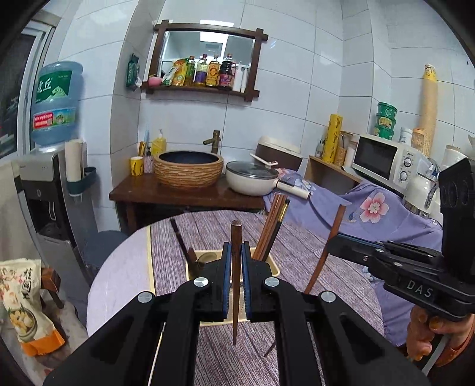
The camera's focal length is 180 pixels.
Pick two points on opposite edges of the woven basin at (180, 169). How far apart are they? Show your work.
Real span ~ 34.9 cm
Edges: (154, 169), (222, 169)
Span in pixels = 222 - 154 = 68 px
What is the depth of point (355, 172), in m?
0.979
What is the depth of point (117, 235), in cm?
84.4
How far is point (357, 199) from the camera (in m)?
0.811
